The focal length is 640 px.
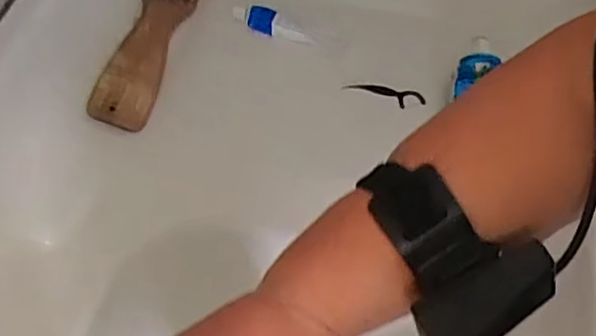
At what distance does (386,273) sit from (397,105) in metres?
0.285

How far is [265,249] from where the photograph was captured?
50.6cm

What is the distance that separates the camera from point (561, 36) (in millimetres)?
318

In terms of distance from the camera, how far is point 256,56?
59.2 cm

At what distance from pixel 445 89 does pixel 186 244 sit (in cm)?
24.9

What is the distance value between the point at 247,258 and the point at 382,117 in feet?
0.548

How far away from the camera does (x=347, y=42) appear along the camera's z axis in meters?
0.575

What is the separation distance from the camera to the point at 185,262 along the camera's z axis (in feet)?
1.648

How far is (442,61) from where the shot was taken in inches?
21.56

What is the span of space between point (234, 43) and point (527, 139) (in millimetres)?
352

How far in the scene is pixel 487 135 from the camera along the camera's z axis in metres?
0.303

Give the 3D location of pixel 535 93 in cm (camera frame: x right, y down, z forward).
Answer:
(11.8, -3.7, 30.7)

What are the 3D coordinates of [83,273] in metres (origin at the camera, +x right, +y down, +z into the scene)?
(-0.152, 0.078, 0.487)

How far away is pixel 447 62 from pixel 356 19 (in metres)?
0.096

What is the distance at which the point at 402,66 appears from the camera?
1.832 feet

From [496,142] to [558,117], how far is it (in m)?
0.032

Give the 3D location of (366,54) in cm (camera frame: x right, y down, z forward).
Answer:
(6.2, -9.8, 56.9)

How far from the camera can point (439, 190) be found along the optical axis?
0.289m
